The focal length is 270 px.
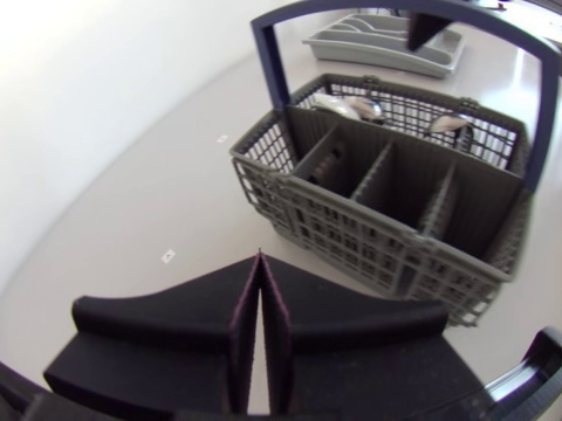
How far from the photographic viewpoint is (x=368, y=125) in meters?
0.20

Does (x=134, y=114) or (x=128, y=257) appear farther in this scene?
(x=134, y=114)

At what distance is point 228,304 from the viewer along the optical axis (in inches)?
2.19

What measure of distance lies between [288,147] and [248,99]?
0.32 metres

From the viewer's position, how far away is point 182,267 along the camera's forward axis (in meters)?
0.30

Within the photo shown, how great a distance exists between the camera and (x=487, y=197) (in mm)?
163

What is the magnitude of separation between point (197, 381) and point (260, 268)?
63 millimetres

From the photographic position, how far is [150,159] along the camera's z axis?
48.4 centimetres

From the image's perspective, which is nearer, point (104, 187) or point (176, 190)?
point (176, 190)

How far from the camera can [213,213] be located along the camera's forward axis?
340 millimetres

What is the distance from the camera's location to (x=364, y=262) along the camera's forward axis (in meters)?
0.20

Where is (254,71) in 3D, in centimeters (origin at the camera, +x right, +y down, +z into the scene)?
(-6.4, -35.8, 61.8)

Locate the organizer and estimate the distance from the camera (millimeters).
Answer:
(388, 43), 475 millimeters

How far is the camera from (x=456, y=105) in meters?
0.20

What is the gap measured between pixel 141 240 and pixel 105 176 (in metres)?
0.28

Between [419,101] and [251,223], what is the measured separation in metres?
0.23

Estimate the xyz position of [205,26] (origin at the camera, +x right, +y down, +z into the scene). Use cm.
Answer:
(-20.2, -51.0, 58.5)

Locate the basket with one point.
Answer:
(365,222)

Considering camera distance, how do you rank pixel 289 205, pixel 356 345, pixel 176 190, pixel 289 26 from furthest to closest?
1. pixel 289 26
2. pixel 176 190
3. pixel 289 205
4. pixel 356 345
